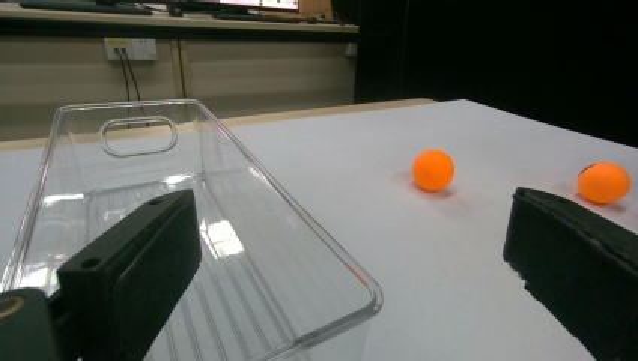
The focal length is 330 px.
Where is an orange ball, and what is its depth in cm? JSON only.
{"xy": [432, 167], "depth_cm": 30.7}
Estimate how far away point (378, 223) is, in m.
0.270
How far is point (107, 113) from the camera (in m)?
0.258
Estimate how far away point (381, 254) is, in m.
0.236
